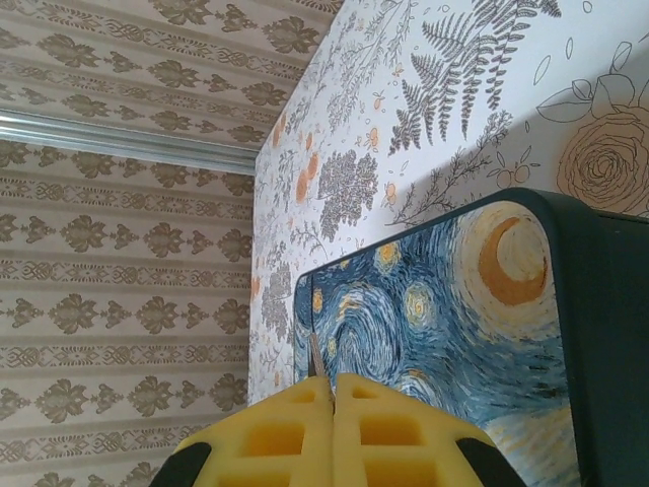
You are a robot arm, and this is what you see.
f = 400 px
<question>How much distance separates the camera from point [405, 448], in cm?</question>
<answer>about 6.0 cm</answer>
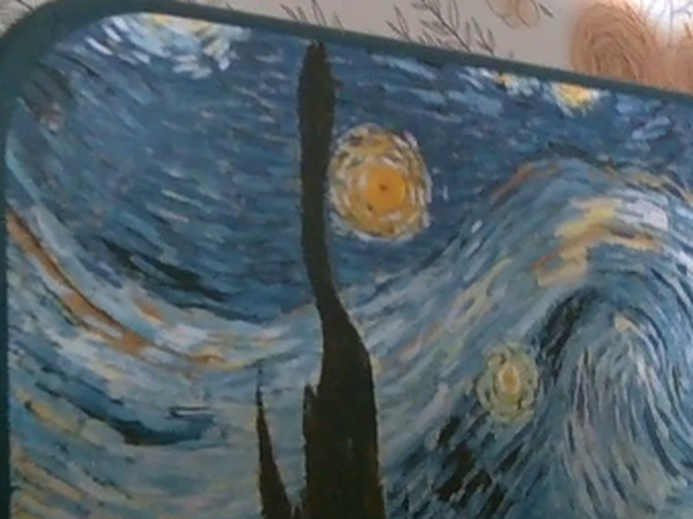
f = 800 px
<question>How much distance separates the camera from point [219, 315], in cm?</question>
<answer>about 8.6 cm</answer>
